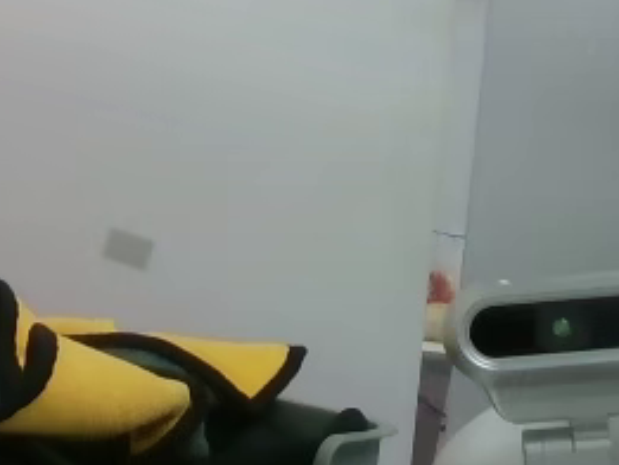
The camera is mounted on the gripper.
(1) Can you tell how far the mustard-yellow towel located at (105, 378) is from the camera?
Solution: 54.4 cm
(2) Can you tell how far the surface at (264, 240) is from the camera?
Solution: 86.9 cm
(3) Can you tell how far the surface at (380, 221) is from the camera?
Solution: 89.0 cm
(4) Can you tell how far the surface at (65, 1) is from the camera?
Solution: 81.8 cm
(5) Can you tell how far the surface at (494, 183) is from the camera?
Solution: 106.8 cm
(6) Can you tell how far the surface at (69, 451) is from the camera?
Solution: 53.7 cm
(7) What's the camera's distance to the surface at (527, 36)?
Solution: 105.8 cm
